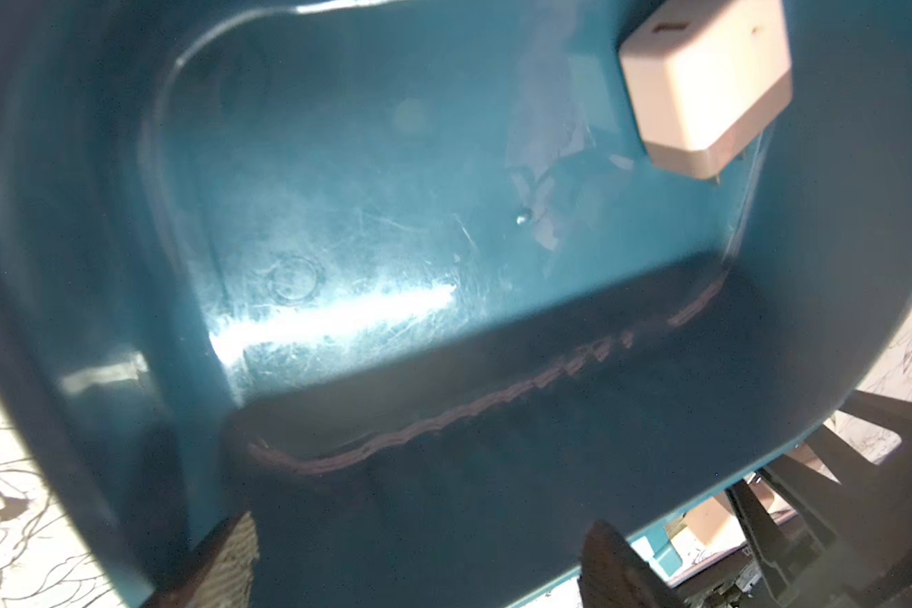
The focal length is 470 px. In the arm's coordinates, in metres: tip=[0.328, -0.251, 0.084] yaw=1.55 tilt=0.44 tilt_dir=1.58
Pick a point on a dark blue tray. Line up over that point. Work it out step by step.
Dark blue tray: at (342, 286)
Going straight down, the gripper lands at: (332, 365)
Offset right in the image ≈ 0.005 m
Offset up in the image ≈ 0.026 m
Image right, in the arm's axes = (cos(yaw), sin(yaw)) = (cos(1.55), sin(1.55)) = (0.021, 1.000)
Image up, in the arm's axes = (-sin(yaw), cos(yaw)) = (-1.000, 0.021)
Move = offset right * image right + offset up * image up = 0.005 * (0.021, 1.000) + 0.026 * (-1.000, 0.021) = (-0.026, 0.006) m
New position = tip + move = (0.328, -0.251) + (-0.026, 0.006) = (0.302, -0.245) m
Distance to move = sqrt((-0.026)^2 + 0.006^2) = 0.027 m
Lined up already (within 0.02 m)? 0.027 >= 0.02, so no
